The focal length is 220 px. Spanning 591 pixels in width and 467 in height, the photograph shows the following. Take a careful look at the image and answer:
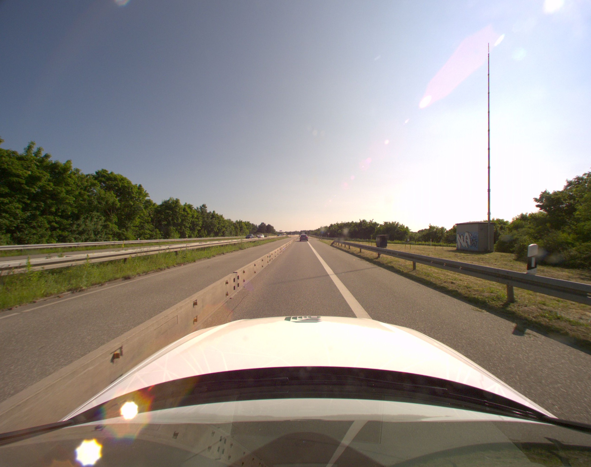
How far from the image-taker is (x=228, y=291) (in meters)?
5.07

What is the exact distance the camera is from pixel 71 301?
540cm

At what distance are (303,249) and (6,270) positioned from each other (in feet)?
59.8

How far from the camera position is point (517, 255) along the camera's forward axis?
596 inches

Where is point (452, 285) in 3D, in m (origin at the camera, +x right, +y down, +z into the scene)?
(4.20, 1.44, 6.06)

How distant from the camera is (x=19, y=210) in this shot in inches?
738

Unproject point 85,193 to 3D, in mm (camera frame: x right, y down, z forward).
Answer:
(-23430, -4232, 24204)

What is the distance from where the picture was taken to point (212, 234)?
2466 inches

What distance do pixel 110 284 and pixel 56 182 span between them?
25.7 metres

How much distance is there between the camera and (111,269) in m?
8.14

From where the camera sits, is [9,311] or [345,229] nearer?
[9,311]

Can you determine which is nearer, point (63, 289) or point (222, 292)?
point (222, 292)

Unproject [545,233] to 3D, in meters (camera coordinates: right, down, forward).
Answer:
(14.95, 0.09, 13.42)

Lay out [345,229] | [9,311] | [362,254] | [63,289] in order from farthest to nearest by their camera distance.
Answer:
[345,229]
[362,254]
[63,289]
[9,311]

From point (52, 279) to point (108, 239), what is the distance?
2838cm

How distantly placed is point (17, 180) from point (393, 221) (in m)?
60.2

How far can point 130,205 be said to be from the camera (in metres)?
32.8

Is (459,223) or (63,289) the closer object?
(63,289)

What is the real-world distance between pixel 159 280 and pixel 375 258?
33.7ft

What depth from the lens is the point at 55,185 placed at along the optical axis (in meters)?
21.7

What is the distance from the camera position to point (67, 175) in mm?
21840

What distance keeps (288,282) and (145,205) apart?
35.0 m

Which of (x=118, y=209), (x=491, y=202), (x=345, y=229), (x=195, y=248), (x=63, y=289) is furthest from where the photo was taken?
(x=345, y=229)
